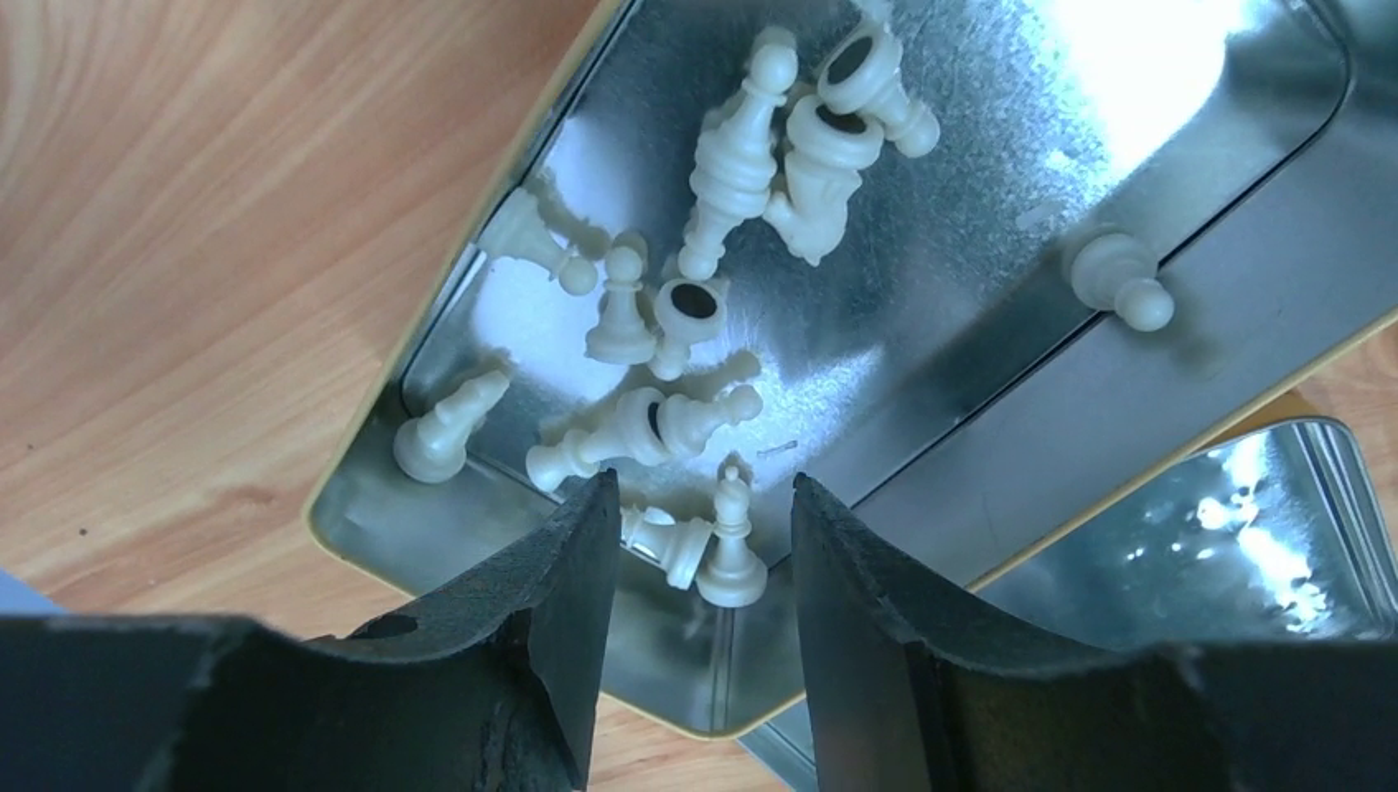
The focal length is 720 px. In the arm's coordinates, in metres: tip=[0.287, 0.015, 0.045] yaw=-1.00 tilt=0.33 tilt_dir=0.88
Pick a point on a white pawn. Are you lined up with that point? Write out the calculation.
White pawn: at (429, 441)
Going straight down, the gripper lands at: (718, 405)
Gap right in the image ≈ -0.068 m
Gap up in the image ≈ -0.006 m
Image right, in the arm's axes = (cos(yaw), sin(yaw)) = (cos(-1.00), sin(-1.00)) = (0.540, -0.841)
Image up, in the arm's axes = (-sin(yaw), cos(yaw)) = (0.841, 0.540)
Move = gap right * image right + gap up * image up = -0.068 * (0.540, -0.841) + (-0.006) * (0.841, 0.540) = (-0.042, 0.054) m
Goal = tip + move = (0.287, 0.015) + (-0.042, 0.054) = (0.245, 0.069) m
Distance to move = sqrt((-0.042)^2 + 0.054^2) = 0.068 m
Lined up (within 0.02 m)? 0.068 >= 0.02, so no
